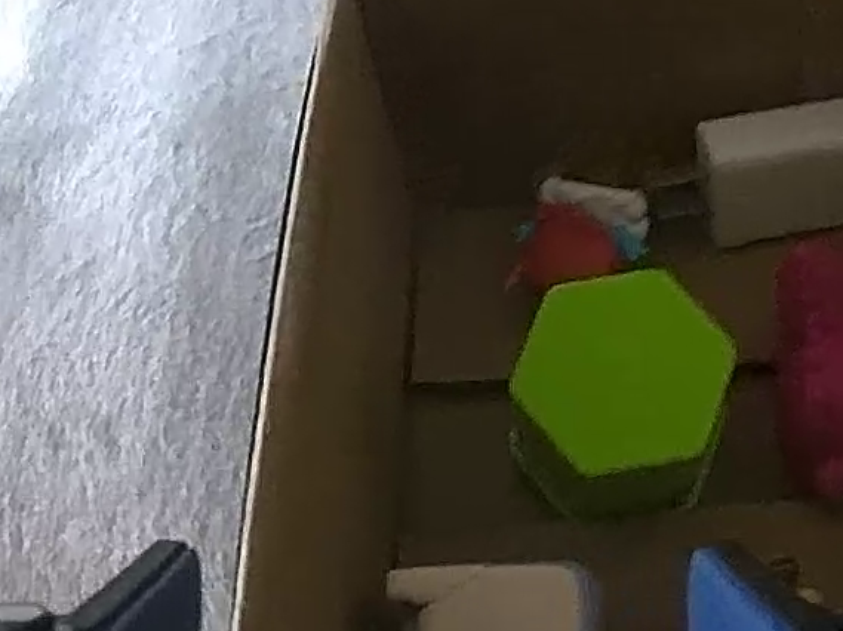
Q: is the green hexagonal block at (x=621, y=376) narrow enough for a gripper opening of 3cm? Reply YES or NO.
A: NO
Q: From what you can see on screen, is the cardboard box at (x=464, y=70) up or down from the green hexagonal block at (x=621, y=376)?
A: up
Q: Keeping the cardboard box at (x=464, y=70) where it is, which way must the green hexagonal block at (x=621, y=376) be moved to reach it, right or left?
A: left
